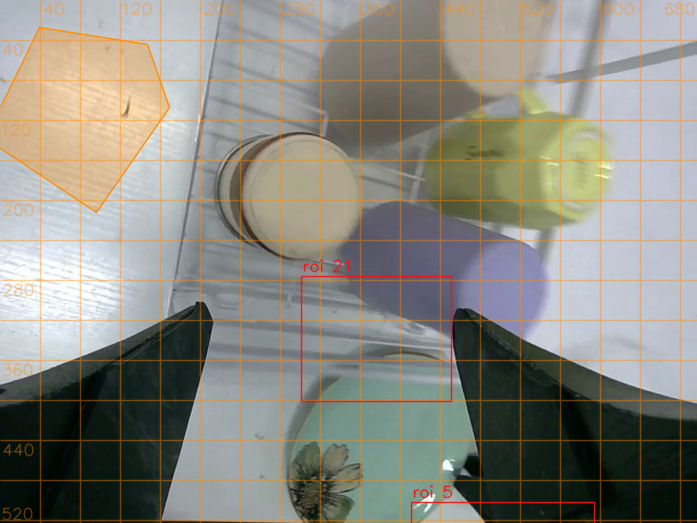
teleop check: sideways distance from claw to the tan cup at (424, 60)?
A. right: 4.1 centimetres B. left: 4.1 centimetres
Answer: A
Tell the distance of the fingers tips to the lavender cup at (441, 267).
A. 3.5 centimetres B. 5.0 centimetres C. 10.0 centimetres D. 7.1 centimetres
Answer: C
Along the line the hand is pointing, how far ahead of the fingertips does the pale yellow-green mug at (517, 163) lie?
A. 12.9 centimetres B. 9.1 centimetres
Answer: A
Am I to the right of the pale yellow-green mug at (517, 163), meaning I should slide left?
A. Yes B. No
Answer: B
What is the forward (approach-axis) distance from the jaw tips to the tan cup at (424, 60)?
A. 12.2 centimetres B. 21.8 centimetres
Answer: A
